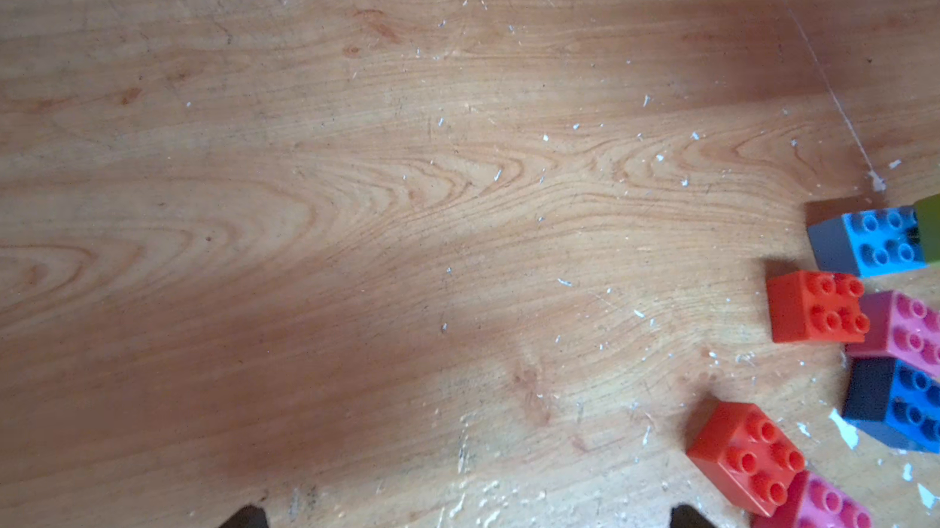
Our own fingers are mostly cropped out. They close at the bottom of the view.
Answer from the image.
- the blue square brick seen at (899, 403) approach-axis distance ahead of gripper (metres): 0.083
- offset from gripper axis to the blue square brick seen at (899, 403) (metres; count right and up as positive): [0.202, -0.036]
